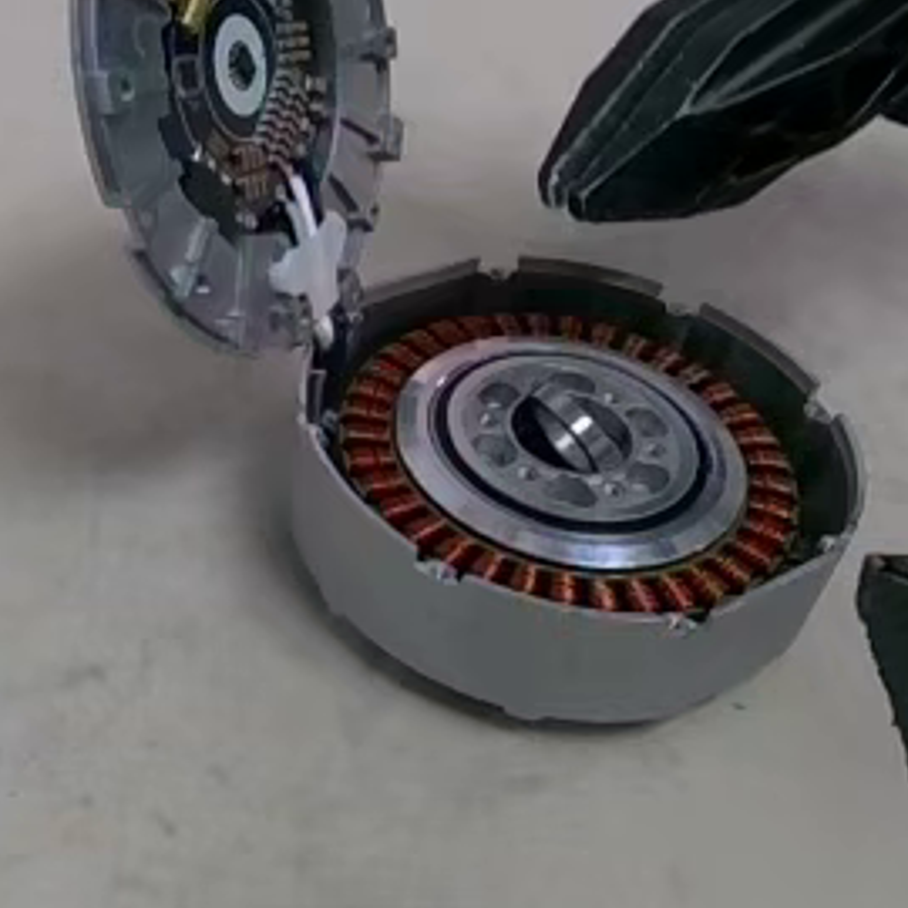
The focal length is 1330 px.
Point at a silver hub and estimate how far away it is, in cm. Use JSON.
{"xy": [553, 445], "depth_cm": 20.9}
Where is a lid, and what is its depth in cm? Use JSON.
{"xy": [233, 42], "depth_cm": 19.6}
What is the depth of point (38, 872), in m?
0.18
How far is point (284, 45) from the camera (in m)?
0.21
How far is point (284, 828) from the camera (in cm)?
18.5
